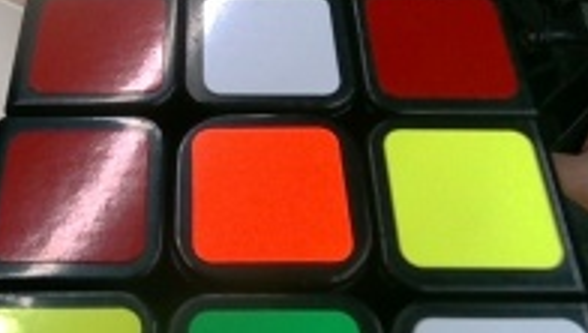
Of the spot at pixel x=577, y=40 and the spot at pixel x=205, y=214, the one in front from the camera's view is the spot at pixel x=205, y=214.
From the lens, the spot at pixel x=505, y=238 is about 74 mm away.
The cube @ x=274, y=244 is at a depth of 70 mm.
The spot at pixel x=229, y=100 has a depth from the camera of 79 mm.
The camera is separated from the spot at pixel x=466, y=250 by 72 mm.
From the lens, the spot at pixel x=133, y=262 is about 67 mm away.
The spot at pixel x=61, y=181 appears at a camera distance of 70 mm.
